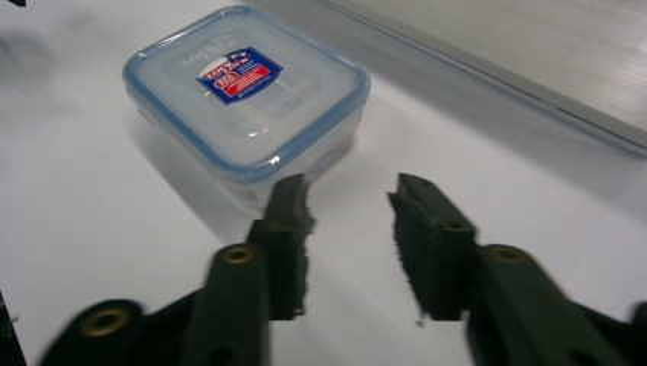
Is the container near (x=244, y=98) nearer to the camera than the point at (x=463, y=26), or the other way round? Going with the container near (x=244, y=98).
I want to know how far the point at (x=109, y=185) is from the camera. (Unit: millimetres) 205 mm or so.
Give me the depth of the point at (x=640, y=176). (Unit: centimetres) It's 18.1 cm away.
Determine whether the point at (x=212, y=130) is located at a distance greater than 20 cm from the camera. No
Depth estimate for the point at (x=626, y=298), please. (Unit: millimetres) About 148 mm from the camera.
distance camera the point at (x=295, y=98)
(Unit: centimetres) Close to 16.0 cm.
